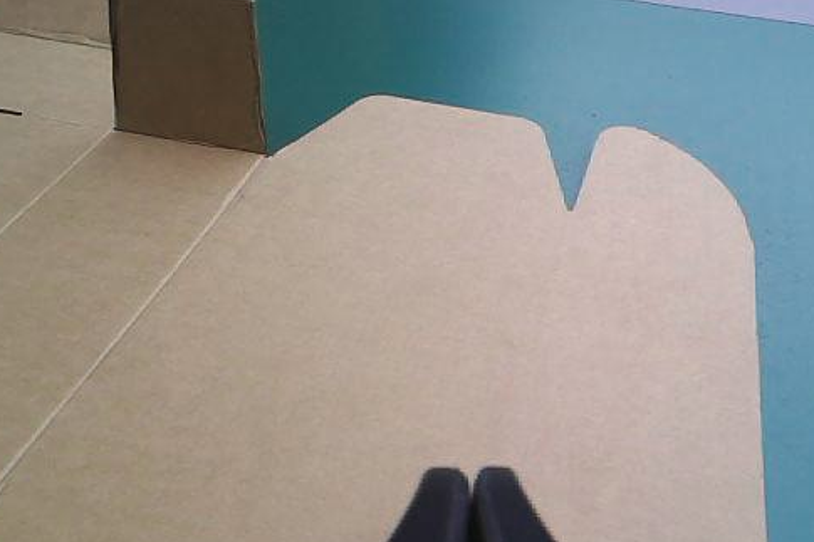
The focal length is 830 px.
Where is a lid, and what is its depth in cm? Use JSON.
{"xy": [427, 316], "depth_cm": 39.5}
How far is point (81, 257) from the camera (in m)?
0.413
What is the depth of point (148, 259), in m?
0.415
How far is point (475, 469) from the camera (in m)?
0.328
